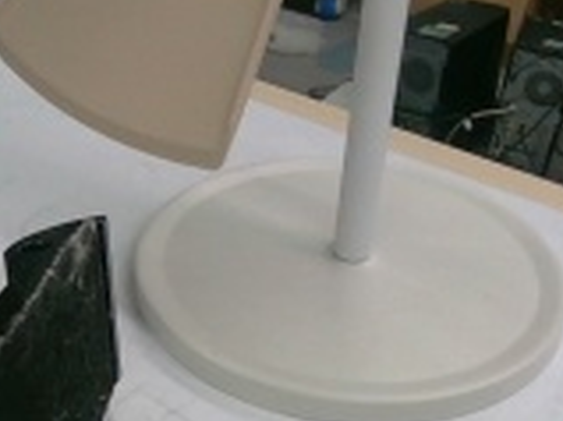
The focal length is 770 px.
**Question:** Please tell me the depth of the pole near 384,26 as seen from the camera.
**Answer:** 31.8 cm.

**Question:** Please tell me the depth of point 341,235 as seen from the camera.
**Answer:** 36.9 cm.

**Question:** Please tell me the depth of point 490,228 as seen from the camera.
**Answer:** 40.5 cm.

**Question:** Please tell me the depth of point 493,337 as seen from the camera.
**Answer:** 32.6 cm.

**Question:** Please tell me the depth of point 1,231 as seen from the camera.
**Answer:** 40.1 cm.

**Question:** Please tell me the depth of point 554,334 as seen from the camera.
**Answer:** 33.0 cm.

